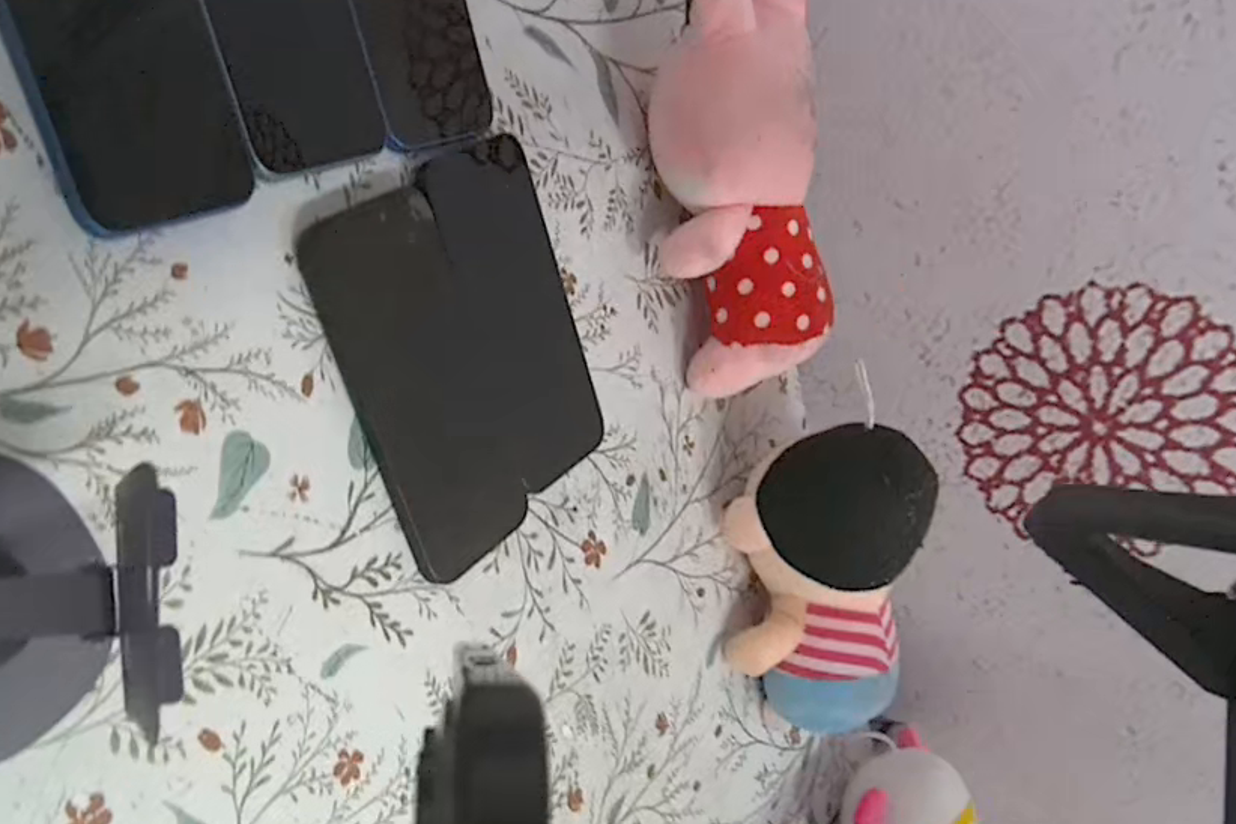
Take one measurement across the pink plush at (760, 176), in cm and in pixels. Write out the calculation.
Actual size: about 7.7 cm
Edges: (665, 185), (812, 172)
Size in pixels = sqrt((812 - 665)^2 + (185 - 172)^2) = 148 px
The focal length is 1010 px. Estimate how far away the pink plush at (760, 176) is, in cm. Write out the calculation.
Distance = focal length * actual size / size in pixels = 1010 * 7.7 / 148 = 52.5 cm
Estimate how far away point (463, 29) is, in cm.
44.9
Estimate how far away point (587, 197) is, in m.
0.52
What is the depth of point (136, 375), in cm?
33.7
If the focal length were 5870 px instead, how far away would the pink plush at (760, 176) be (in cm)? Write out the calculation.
Distance = focal length * actual size / size in pixels = 5870 * 7.7 / 148 = 305.4 cm
